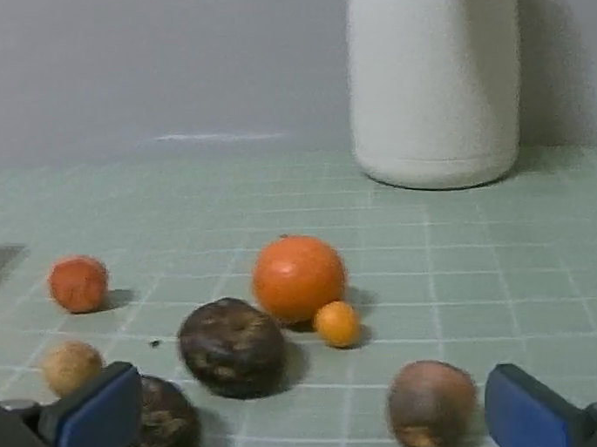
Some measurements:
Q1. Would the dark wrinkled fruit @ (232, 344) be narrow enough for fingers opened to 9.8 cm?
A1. yes

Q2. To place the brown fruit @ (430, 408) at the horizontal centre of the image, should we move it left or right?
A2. left

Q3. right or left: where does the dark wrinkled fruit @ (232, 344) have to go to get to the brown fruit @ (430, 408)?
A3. right

